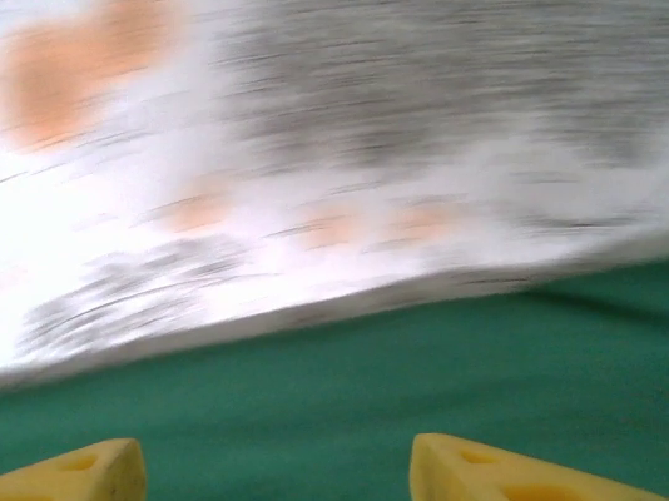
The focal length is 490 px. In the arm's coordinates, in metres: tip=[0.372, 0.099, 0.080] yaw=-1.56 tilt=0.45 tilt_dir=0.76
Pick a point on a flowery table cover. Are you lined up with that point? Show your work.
Flowery table cover: pixel (130, 165)
Spot straight below the gripper: (342, 356)
Gap right in the picture ≈ -0.076 m
Gap up in the picture ≈ 0.066 m
Picture right, in the arm's axes = (cos(yaw), sin(yaw)) = (cos(-1.56), sin(-1.56)) = (0.011, -1.000)
Picture up, in the arm's axes = (-sin(yaw), cos(yaw)) = (1.000, 0.011)
Move = gap right × picture right + gap up × picture up = -0.076 × (0.011, -1.000) + 0.066 × (1.000, 0.011) = (0.065, 0.077) m
Target = tip + move = (0.372, 0.099) + (0.065, 0.077) = (0.437, 0.176) m
Distance to move = √(0.065² + 0.077²) = 0.101 m
Lined up (within 0.02 m)? 0.101 ≥ 0.02, so no
